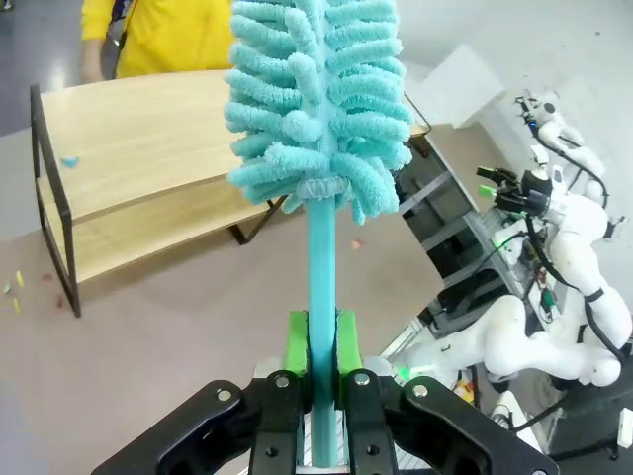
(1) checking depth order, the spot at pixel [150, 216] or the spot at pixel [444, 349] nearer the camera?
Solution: spot at pixel [150, 216]
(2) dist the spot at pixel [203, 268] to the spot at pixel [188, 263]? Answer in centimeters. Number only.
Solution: 3.4
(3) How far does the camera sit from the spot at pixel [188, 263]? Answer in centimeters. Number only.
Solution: 72.4
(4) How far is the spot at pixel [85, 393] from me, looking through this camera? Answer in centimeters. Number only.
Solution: 49.2
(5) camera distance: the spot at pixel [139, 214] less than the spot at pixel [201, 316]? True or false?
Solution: true
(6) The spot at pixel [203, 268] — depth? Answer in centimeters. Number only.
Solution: 73.8
